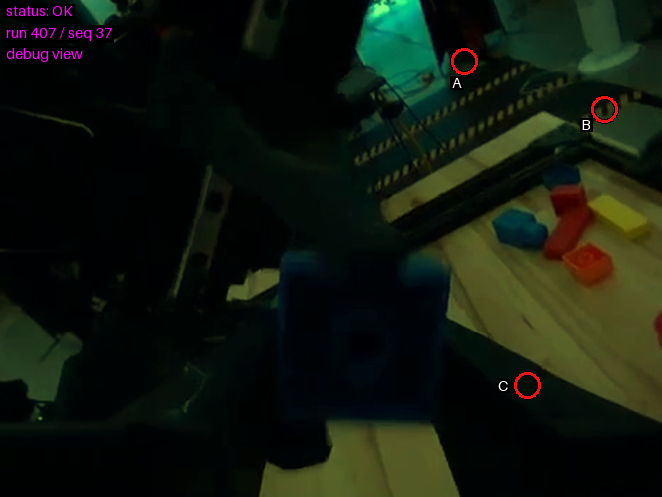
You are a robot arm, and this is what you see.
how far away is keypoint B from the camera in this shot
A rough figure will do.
2.24 metres.
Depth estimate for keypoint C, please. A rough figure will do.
0.07 metres.
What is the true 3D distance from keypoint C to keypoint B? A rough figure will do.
2.61 metres.
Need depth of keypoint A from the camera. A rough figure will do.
3.76 metres.
